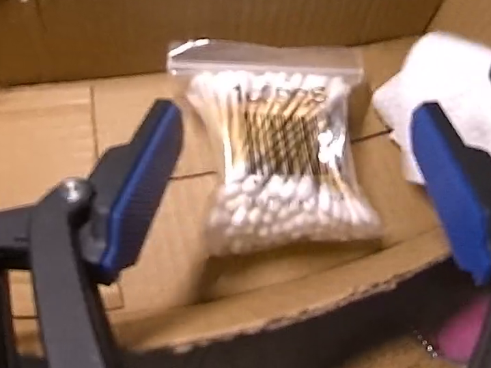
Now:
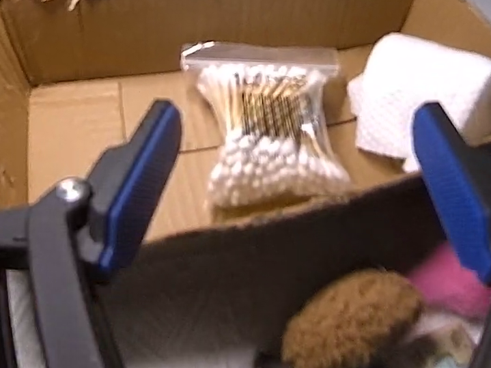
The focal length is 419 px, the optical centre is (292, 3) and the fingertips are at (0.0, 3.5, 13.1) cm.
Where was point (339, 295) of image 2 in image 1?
out of view
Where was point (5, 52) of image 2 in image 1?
out of view
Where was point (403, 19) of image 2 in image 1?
[435, 11]
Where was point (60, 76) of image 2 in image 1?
[20, 79]
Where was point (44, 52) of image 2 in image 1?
out of view
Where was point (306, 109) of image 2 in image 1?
[326, 132]
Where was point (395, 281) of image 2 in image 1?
out of view
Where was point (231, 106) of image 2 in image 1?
[231, 127]
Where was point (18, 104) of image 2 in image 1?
out of view
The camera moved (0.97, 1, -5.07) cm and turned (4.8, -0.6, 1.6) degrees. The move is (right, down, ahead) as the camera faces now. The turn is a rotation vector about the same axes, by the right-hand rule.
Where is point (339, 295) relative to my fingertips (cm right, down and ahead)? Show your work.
Same point in image 1: out of view, so can't triangulate
Depth: about 11.6 cm
Right of the camera: about 1.6 cm
Down from the camera: about 9.9 cm
From the fingertips = (right, down, depth) - fingertips = (1.6, 9.9, 11.6) - (0.0, 3.5, 13.1) = (1.6, 6.4, -1.5) cm
Between the fingers? no
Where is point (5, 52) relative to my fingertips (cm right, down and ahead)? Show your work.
Same point in image 1: out of view, so can't triangulate
Depth: about 17.3 cm
Right of the camera: about -14.4 cm
Down from the camera: about 2.5 cm
From the fingertips = (right, down, depth) - fingertips = (-14.4, 2.5, 17.3) - (0.0, 3.5, 13.1) = (-14.4, -1.0, 4.2) cm
Between the fingers? no
